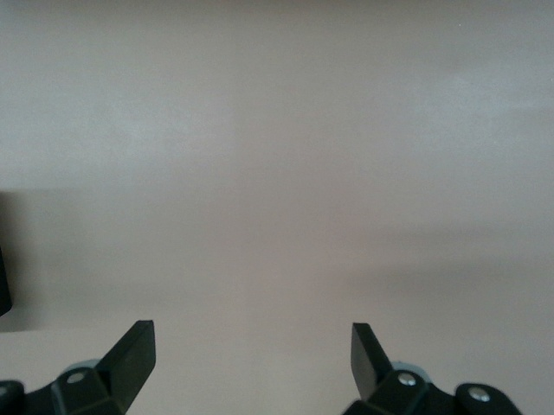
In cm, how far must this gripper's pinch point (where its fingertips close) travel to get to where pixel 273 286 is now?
43.1

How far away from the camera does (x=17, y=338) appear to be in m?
0.611

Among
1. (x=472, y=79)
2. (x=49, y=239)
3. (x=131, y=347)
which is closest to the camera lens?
(x=131, y=347)

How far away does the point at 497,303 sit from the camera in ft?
1.911

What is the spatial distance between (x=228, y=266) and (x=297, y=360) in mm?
214

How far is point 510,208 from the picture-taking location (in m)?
0.561

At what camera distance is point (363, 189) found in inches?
22.15

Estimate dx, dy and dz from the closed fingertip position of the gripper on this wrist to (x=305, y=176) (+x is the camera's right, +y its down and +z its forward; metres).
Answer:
(0.054, -0.113, 0.398)

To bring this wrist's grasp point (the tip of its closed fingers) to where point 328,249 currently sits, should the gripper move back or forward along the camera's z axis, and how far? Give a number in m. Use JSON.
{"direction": "forward", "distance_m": 0.413}

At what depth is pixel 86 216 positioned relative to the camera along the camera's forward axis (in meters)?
0.579

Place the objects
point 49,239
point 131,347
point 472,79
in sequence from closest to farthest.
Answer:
1. point 131,347
2. point 472,79
3. point 49,239

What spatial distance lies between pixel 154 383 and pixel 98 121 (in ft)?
1.579

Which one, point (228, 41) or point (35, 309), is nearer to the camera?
point (228, 41)

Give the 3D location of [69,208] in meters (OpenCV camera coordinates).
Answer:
(-0.364, 0.000, 0.578)

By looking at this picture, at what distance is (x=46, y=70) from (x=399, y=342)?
764 millimetres

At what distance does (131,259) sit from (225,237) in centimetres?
17.3

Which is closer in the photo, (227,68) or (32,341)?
(227,68)

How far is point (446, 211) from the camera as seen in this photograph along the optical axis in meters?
0.564

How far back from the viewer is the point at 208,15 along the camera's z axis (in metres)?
0.532

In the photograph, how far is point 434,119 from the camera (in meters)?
0.545

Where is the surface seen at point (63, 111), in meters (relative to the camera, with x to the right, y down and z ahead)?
(-0.362, -0.163, 0.557)

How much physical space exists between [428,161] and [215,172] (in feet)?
1.161

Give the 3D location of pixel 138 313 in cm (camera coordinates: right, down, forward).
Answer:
(-25.4, 18.9, 60.0)

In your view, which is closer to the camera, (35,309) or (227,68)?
(227,68)

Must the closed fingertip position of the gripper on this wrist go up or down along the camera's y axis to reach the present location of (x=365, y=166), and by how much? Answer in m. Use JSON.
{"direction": "up", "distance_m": 0.130}

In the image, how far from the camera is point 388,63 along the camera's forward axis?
0.535m

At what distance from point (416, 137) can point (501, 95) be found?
0.150 metres
